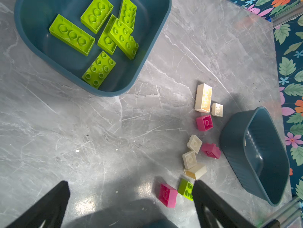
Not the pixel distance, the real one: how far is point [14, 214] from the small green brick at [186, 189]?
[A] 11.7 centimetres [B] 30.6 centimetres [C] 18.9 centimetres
B
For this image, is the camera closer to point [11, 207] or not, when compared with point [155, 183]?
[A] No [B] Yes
B
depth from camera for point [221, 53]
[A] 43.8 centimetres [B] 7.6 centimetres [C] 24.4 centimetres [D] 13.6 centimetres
A
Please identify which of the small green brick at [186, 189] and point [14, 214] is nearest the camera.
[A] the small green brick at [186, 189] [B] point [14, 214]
B
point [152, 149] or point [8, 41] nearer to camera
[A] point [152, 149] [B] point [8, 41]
B
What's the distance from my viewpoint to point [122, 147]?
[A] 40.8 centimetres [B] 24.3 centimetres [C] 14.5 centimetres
B
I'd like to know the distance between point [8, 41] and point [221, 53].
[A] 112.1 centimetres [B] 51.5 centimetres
B
